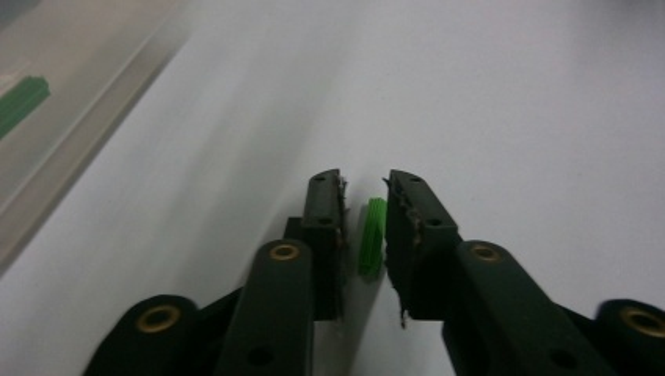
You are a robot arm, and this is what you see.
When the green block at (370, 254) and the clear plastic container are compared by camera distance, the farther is the clear plastic container.
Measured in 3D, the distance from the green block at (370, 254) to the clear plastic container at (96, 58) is 13.1 centimeters.
